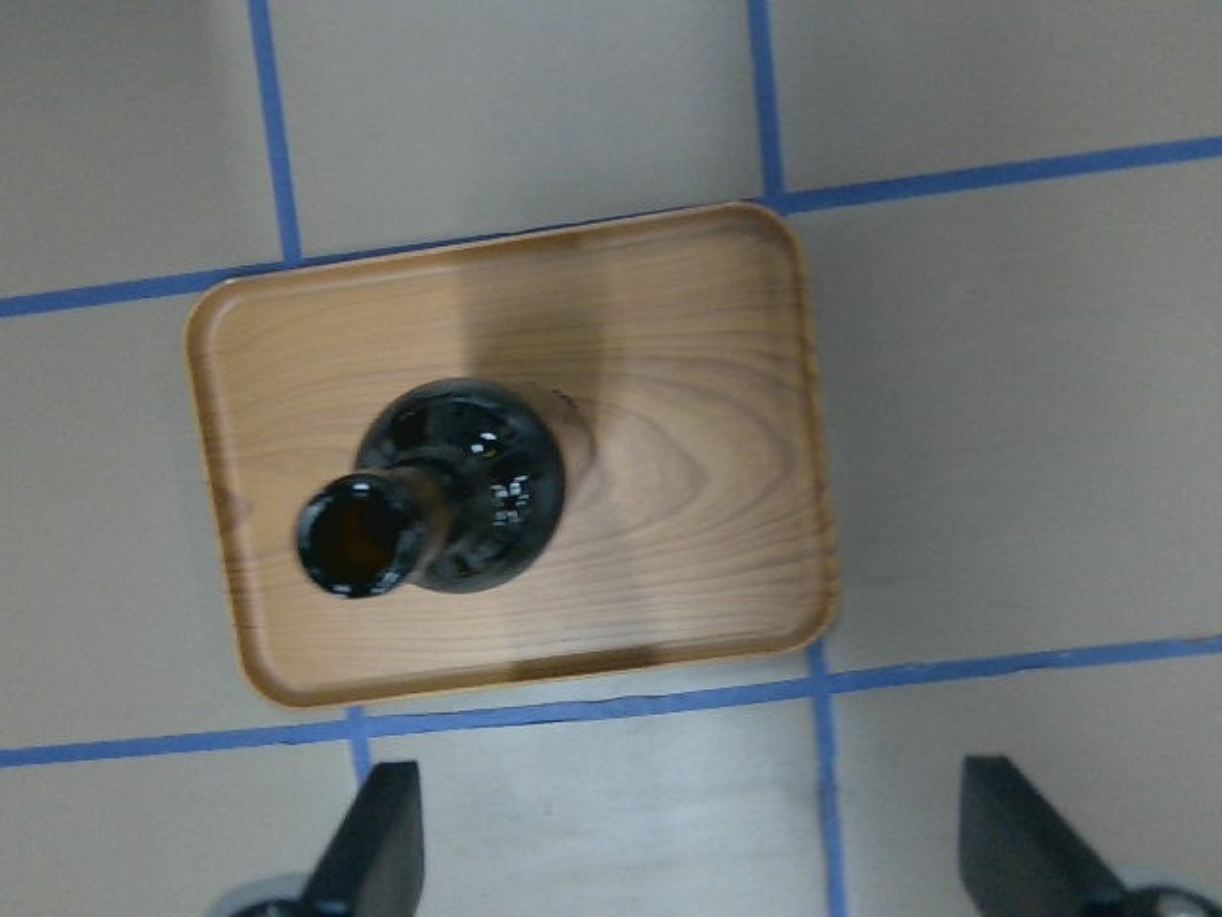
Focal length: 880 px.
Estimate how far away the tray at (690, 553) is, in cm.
45.2
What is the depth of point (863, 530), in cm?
44.8
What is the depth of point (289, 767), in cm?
47.7
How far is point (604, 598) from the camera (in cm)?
45.6
